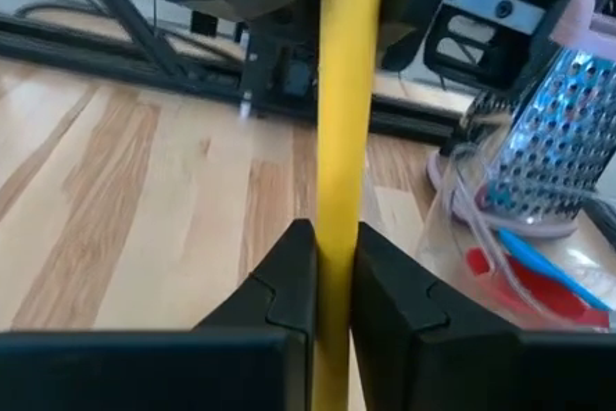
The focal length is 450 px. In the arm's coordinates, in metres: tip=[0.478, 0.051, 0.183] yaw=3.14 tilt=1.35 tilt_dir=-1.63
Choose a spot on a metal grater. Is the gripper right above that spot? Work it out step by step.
Metal grater: at (579, 114)
Going straight down, the gripper lands at: (330, 239)
Offset right in the picture ≈ 0.261 m
Offset up in the picture ≈ 0.264 m
Picture right, in the arm's axes = (cos(yaw), sin(yaw)) = (cos(3.14), sin(3.14)) = (-1.000, 0.002)
Picture up, in the arm's axes = (-sin(yaw), cos(yaw)) = (-0.002, -1.000)
Move = offset right × picture right + offset up × picture up = 0.261 × (-1.000, 0.002) + 0.264 × (-0.002, -1.000) = (-0.262, -0.263) m
New position = tip + move = (0.478, 0.051) + (-0.262, -0.263) = (0.216, -0.212) m
Distance to move = √((-0.262)² + (-0.263)²) = 0.371 m
Lined up (within 0.02 m)? 0.371 ≥ 0.02, so no
